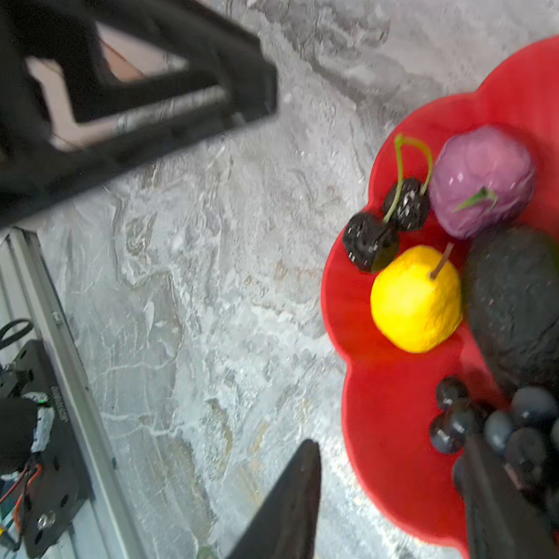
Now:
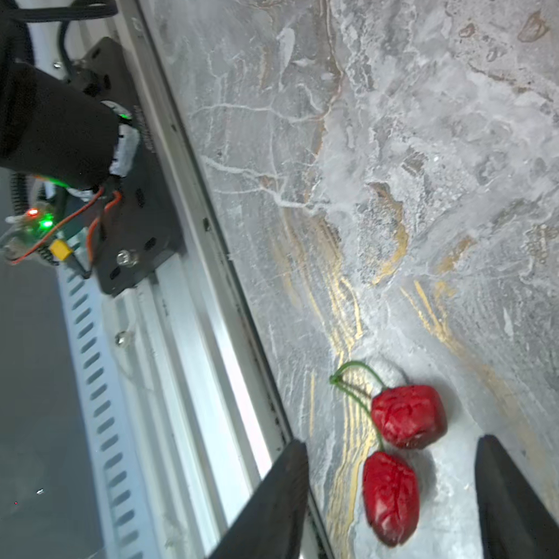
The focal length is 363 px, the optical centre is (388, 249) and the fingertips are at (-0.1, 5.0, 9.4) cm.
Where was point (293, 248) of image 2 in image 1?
[164, 467]
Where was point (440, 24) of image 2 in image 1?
[234, 279]
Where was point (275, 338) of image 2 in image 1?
[158, 548]
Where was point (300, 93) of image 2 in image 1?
[160, 346]
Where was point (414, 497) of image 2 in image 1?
out of view
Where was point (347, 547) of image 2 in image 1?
out of view
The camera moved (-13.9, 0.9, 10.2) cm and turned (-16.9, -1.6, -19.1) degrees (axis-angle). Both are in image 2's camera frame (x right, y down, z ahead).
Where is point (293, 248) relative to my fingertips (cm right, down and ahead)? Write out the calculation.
In image 1: (164, 467)
Lens distortion: small
With the camera's turn undone = (164, 467) rotated by (16.9, 1.6, 19.1) degrees = (161, 268)
Parallax in x = 161 − 293 = -132 px
Pixels from centre = 161 − 388 = -227 px
Depth = (focal length × move right − pixels from centre × move ahead) / parallax = (363 × (-13.9) − (-227) × 10.2) / (-132) = (-5045.7 − (-2315.4)) / (-132) = -2730.3 / (-132) = 20.7 cm
Right of the camera = (x − centre x) × depth / focal length = (293 − 388) × 20.7 / 363 = -5.4 cm
Down from the camera = (y − centre y) × depth / focal length = (248 − 249) × 20.7 / 363 = -0.1 cm
From the fingertips = (right, down, depth) − fingertips = (-5.4, -0.1, 20.7) − (-0.1, 5.0, 9.4) = (-5.3, -5.1, 11.3) cm
Between the fingers? no
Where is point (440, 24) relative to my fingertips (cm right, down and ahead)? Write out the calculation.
In image 1: (234, 279)
Lens distortion: small
With the camera's turn undone = (234, 279) rotated by (16.9, 1.6, 19.1) degrees = (257, 120)
Parallax in x = 257 − 440 = -183 px
Pixels from centre = 257 − 388 = -131 px
Depth = (focal length × move right − pixels from centre × move ahead) / parallax = (363 × (-13.9) − (-131) × 10.2) / (-183) = (-5045.7 − (-1336.2)) / (-183) = -3709.5 / (-183) = 20.3 cm
Right of the camera ≈ 3.0 cm
Down from the camera ≈ -11.8 cm
From the fingertips = (right, down, depth) − fingertips = (3.0, -11.8, 20.3) − (-0.1, 5.0, 9.4) = (3.1, -16.8, 10.9) cm
Between the fingers? no
